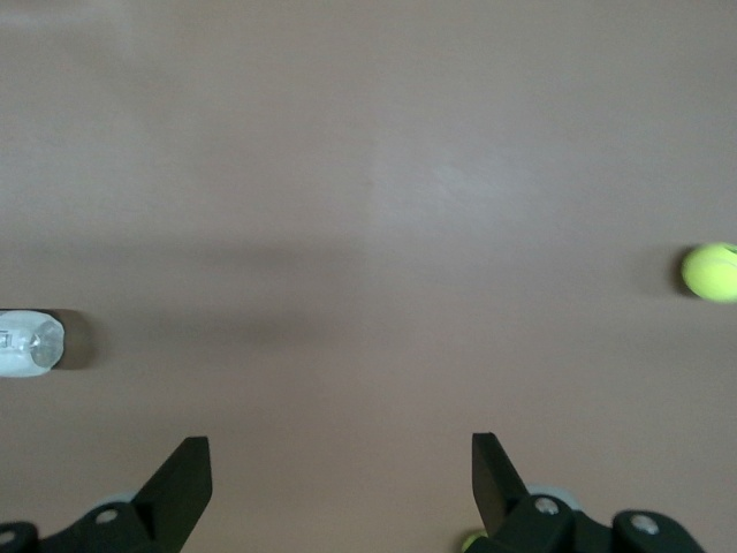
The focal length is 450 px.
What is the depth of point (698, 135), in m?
0.520
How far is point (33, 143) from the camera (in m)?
0.507
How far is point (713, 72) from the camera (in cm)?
51.0
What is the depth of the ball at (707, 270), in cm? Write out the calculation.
True size ~ 6.6 cm
Edge pixels: (707, 243), (707, 300)
Size in the image = 300 - 243 = 57 px
Depth = focal length * true size / size in the image = 450 * 6.6 / 57 = 52.1 cm
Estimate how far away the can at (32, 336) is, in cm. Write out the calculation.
True size ~ 7.3 cm
Edge pixels: (32, 310), (32, 376)
Size in the image = 376 - 310 = 66 px
Depth = focal length * true size / size in the image = 450 * 7.3 / 66 = 49.8 cm
